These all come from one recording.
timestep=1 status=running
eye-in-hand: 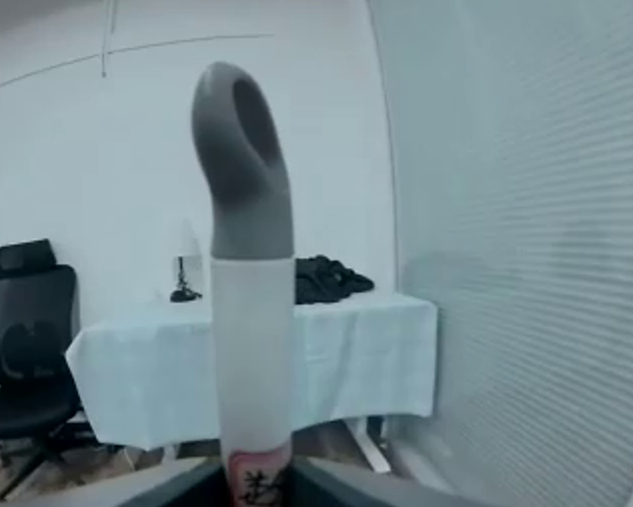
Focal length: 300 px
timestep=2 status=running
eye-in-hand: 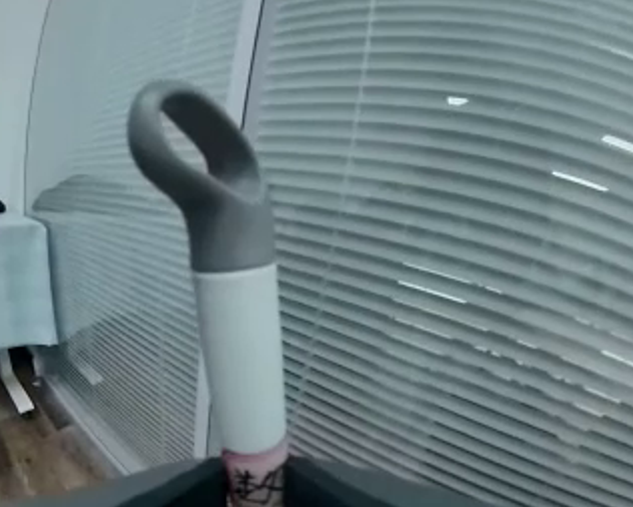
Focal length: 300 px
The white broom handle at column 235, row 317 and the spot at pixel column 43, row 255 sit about 108 centimeters from each other.
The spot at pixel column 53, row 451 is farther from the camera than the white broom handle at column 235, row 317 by 57 centimeters.
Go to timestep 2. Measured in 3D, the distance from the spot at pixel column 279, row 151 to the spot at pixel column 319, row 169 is 7 centimeters.
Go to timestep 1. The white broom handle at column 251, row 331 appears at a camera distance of 8 centimeters.
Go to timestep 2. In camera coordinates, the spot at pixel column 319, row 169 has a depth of 39 centimeters.
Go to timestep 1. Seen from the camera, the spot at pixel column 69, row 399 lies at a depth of 86 centimeters.
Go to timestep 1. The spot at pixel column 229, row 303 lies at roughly 8 centimeters from the camera.
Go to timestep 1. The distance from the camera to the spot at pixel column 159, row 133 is 135 centimeters.
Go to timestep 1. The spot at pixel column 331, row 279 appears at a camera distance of 115 centimeters.
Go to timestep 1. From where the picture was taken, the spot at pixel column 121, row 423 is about 77 centimeters away.
